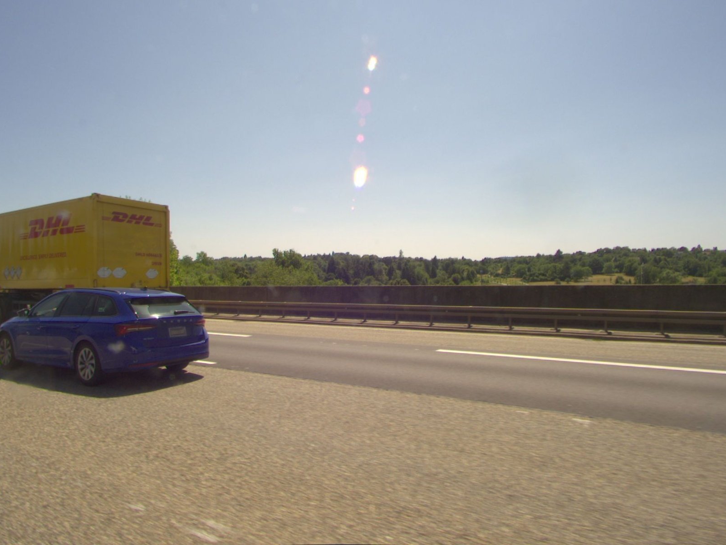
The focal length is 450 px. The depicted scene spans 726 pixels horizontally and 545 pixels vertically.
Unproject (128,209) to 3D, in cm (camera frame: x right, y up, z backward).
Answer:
(-708, 182, -1309)

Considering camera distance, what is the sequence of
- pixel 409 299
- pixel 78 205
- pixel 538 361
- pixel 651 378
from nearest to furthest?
1. pixel 651 378
2. pixel 538 361
3. pixel 78 205
4. pixel 409 299

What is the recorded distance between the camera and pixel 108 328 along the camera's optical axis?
6283 millimetres

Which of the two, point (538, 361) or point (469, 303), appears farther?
point (469, 303)

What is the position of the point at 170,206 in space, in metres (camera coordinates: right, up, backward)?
(-6.35, 2.09, -14.40)

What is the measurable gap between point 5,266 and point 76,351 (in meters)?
11.8

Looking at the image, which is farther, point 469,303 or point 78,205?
point 469,303

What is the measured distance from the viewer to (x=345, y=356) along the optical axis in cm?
953

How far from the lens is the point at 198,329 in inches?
271

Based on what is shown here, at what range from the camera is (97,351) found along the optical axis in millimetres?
6407

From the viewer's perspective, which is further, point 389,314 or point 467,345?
point 389,314

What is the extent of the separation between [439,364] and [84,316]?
20.7 feet

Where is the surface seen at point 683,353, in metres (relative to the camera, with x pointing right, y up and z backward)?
(7.24, -1.77, -10.46)

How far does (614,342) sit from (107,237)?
568 inches

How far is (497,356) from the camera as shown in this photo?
33.1 ft

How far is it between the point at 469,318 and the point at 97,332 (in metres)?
12.0

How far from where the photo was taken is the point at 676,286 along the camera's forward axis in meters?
13.3

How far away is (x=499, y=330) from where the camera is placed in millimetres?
14184

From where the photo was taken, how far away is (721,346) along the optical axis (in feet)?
37.2

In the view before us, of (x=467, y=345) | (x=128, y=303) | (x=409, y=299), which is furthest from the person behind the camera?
(x=409, y=299)

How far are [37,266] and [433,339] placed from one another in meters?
12.7

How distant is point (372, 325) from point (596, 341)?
6.97m

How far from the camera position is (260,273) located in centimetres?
6338
